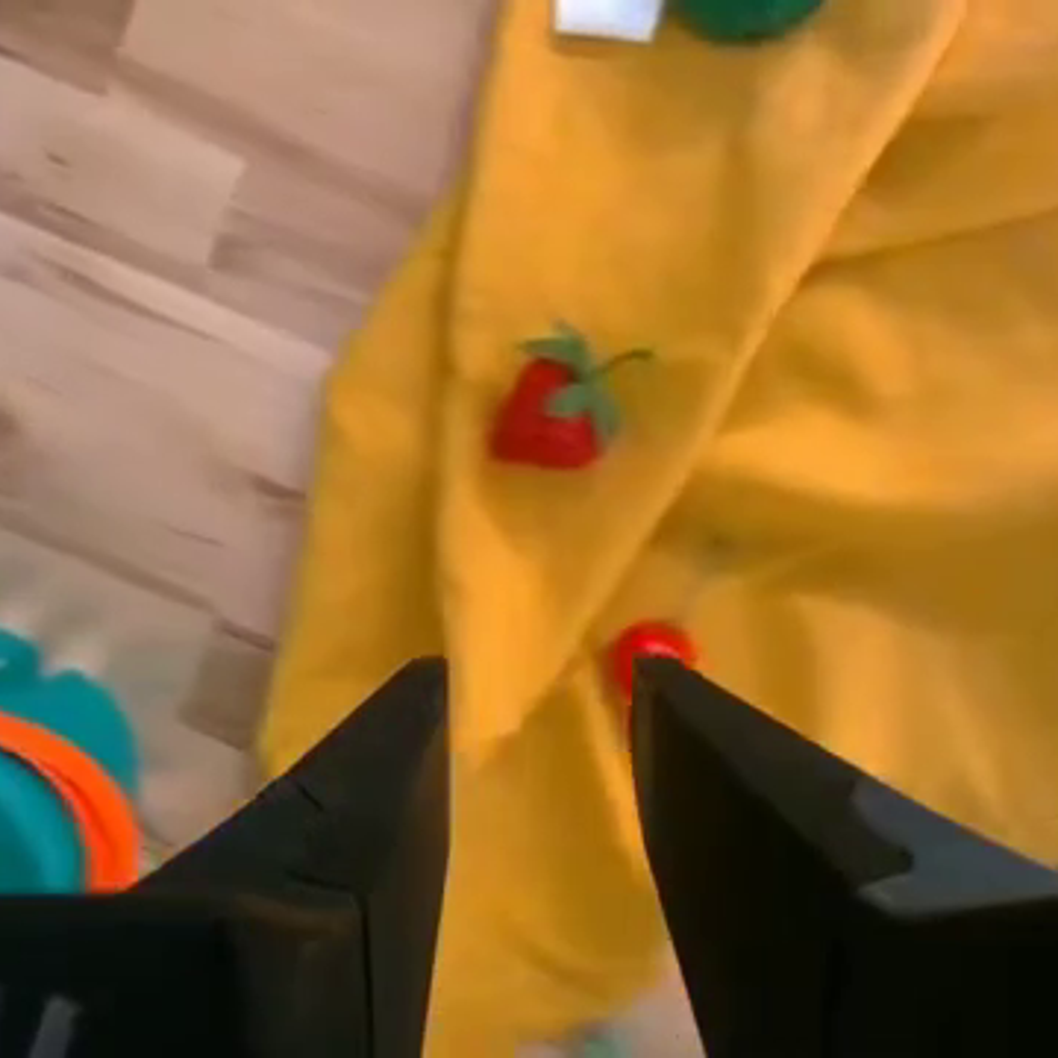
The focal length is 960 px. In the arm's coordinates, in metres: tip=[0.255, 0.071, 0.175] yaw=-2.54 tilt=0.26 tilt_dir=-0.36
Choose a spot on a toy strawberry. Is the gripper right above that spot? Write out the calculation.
Toy strawberry: at (556, 415)
Spot straight below the gripper: (587, 511)
Gap right in the picture: about -0.007 m
Gap up in the picture: about 0.028 m
Picture right, in the arm's axes = (cos(yaw), sin(yaw)) = (cos(-2.54), sin(-2.54)) = (-0.824, -0.566)
Picture up, in the arm's axes = (-sin(yaw), cos(yaw)) = (0.566, -0.824)
Move = gap right * picture right + gap up * picture up = -0.007 * (-0.824, -0.566) + 0.028 * (0.566, -0.824) = (0.022, -0.019) m
Goal = tip + move = (0.255, 0.071) + (0.022, -0.019) = (0.277, 0.052) m
Length of the move = sqrt(0.022^2 + (-0.019)^2) = 0.029 m
Lined up (within 0.02 m)? 0.029 >= 0.02, so no
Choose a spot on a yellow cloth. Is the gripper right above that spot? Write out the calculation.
Yellow cloth: at (839, 210)
Spot straight below the gripper: (587, 511)
Gap right in the picture: about 0.065 m
Gap up in the picture: about 0.082 m
Picture right, in the arm's axes = (cos(yaw), sin(yaw)) = (cos(-2.54), sin(-2.54)) = (-0.824, -0.566)
Picture up, in the arm's axes = (-sin(yaw), cos(yaw)) = (0.566, -0.824)
Move = gap right * picture right + gap up * picture up = 0.065 * (-0.824, -0.566) + 0.082 * (0.566, -0.824) = (-0.007, -0.104) m
Goal = tip + move = (0.255, 0.071) + (-0.007, -0.104) = (0.248, -0.033) m
Length of the move = sqrt((-0.007)^2 + (-0.104)^2) = 0.104 m
Lined up (within 0.02 m)? 0.104 >= 0.02, so no
